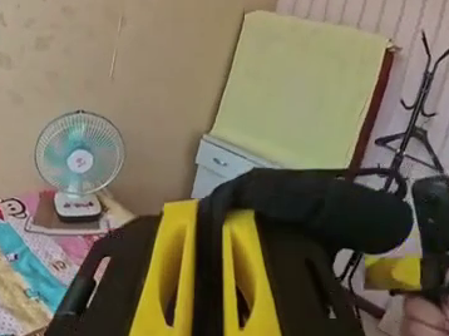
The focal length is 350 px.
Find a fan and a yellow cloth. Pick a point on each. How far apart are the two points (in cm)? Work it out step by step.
Fan: pixel (77, 154), depth ≈ 125.8 cm
Yellow cloth: pixel (299, 92), depth ≈ 187.6 cm
Gap in the image plane ≈ 109.7 cm
Depth gap = 187.6 − 125.8 = 61.8 cm
Total distance = √(gap in the image plane² + depth gap²) = √(109.7² + 61.8²) = 125.9 cm
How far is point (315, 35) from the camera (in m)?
1.75
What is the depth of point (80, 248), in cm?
124.7
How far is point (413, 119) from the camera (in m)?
1.72
